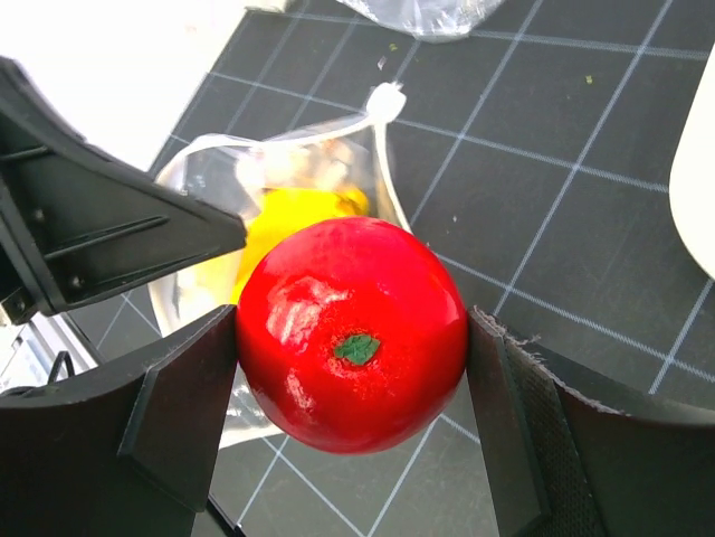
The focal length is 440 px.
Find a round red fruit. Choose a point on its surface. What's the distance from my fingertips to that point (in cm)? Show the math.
Where the fingertips would meet: at (351, 320), depth ≈ 14.9 cm
Round red fruit: at (351, 319), depth ≈ 11.6 cm
Forward = object depth − fingertip depth = 11.6 − 14.9 = -3.3 cm
Right of the fingertips ≈ 0.1 cm
Down from the fingertips ≈ -0.4 cm
Straight-line distance = √(forward² + right² + down²) = √((-3.3)² + 0.1² + (-0.4)²) = 3.3 cm
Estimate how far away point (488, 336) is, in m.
0.121
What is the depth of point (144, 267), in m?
0.195
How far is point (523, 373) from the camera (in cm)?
9.6
